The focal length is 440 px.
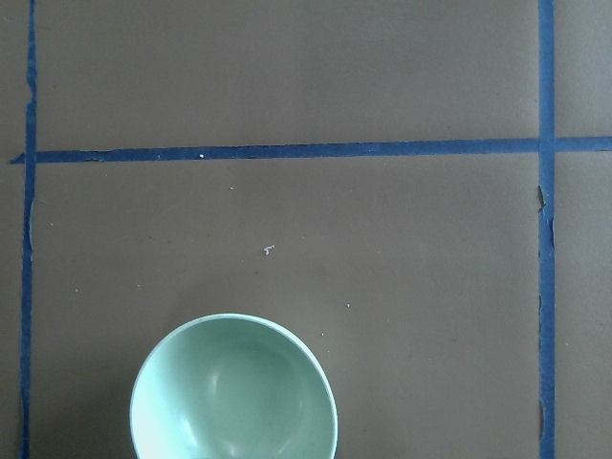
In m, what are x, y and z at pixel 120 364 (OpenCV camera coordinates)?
(-0.149, 0.110, 0.354)

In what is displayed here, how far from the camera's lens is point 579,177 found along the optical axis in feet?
1.020

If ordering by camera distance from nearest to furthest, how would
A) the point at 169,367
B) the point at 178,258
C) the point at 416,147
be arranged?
the point at 169,367 < the point at 416,147 < the point at 178,258

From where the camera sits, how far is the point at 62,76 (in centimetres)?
36.4

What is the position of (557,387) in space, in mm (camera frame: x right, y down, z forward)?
(176, 113, 311)

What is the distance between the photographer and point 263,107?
341 mm

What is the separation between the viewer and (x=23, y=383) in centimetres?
36.5

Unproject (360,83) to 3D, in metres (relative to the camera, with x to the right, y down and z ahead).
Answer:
(0.040, -0.108, 0.332)

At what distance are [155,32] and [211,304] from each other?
0.221 metres

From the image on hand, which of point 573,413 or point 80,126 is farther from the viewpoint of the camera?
point 80,126

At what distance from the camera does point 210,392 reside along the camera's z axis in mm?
330

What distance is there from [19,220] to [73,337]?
10.7cm

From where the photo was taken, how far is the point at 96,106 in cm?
36.0

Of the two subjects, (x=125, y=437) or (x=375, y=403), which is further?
(x=125, y=437)

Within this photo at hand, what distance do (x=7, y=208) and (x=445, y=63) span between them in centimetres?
37.0

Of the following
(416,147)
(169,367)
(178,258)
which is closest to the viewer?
(169,367)

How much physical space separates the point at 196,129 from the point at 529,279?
0.894 feet

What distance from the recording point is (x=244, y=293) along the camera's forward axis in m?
0.342

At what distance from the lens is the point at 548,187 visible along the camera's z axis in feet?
1.028

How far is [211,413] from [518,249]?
0.254 meters

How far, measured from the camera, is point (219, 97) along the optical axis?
34.6 cm

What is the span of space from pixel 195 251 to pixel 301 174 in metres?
0.103
